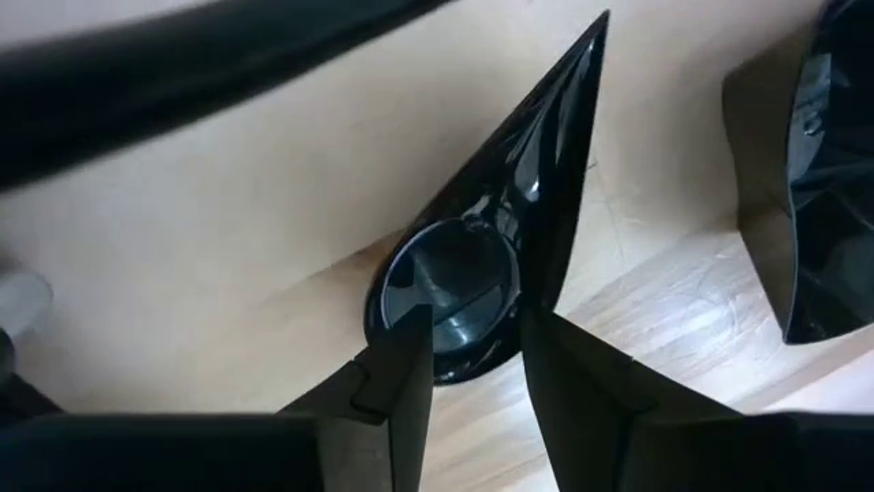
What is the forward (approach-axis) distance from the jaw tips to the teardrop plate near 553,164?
Around 1.2 cm forward.
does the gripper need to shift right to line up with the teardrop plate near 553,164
Yes.
